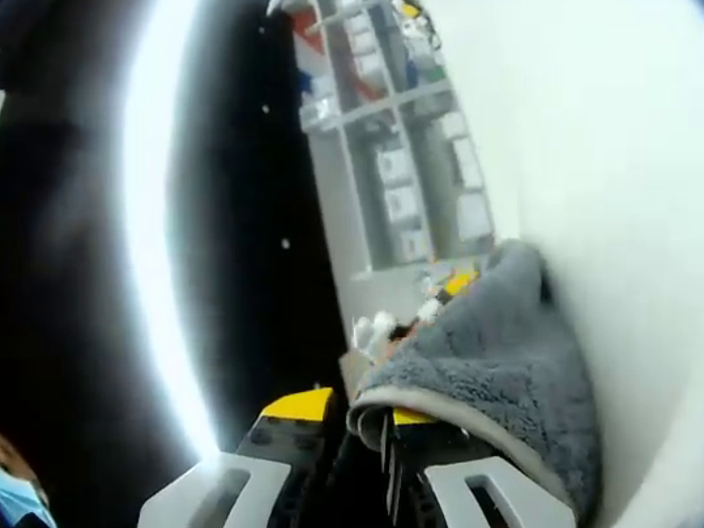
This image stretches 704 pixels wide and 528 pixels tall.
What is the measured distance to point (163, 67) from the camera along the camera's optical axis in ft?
4.990

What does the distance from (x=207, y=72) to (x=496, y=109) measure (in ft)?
9.908

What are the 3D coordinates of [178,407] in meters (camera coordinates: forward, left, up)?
(1.350, 1.113, -0.914)

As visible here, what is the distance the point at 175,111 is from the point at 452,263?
2670 millimetres

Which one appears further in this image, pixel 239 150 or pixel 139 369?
pixel 239 150

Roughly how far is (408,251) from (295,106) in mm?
2445

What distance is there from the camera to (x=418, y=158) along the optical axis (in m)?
2.713

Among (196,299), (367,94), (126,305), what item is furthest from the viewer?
(367,94)

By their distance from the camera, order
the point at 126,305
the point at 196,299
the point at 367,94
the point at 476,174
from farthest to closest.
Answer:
1. the point at 367,94
2. the point at 476,174
3. the point at 196,299
4. the point at 126,305

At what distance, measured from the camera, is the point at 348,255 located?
10.611ft

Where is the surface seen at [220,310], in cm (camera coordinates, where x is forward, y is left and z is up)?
(199.3, 103.7, -36.4)

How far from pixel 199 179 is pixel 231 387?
171.2 cm

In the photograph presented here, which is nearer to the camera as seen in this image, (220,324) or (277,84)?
(220,324)

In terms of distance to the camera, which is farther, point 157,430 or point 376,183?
point 376,183

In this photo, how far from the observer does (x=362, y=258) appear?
3.152 meters

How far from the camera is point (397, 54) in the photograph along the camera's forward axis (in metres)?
2.608

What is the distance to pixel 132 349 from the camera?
4.099ft

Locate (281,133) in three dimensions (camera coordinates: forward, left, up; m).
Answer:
(2.914, 0.819, 1.515)

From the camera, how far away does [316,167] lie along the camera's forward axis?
3.315 m

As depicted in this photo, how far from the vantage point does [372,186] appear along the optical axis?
279.1 centimetres

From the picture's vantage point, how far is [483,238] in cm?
225.1

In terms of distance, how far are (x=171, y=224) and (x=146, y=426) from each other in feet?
4.767

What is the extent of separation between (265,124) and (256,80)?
26.16 inches
